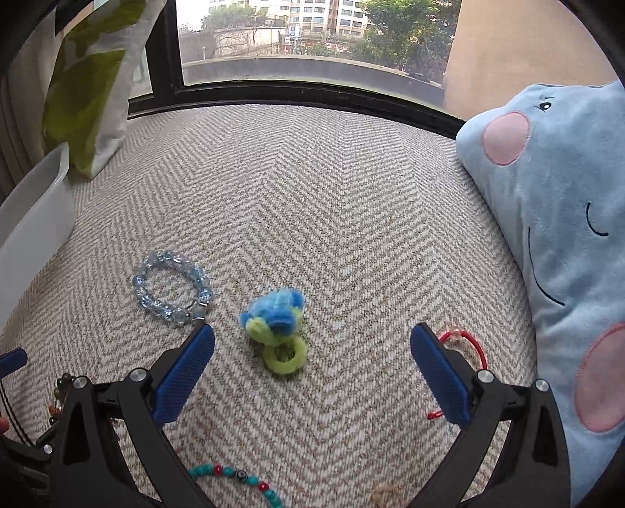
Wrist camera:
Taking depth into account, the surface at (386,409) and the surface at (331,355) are 4.7 centimetres apart.
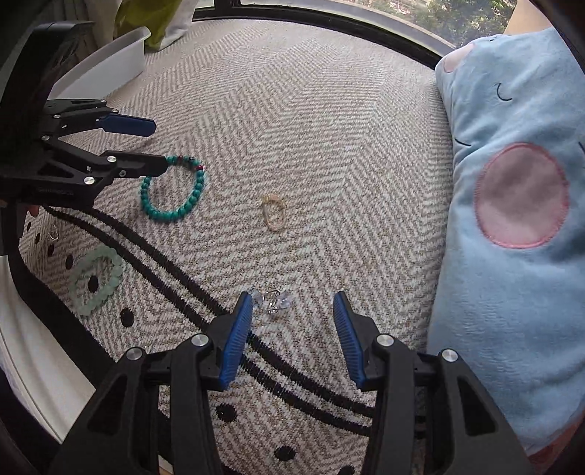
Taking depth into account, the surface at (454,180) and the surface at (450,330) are 13.0 centimetres apart.
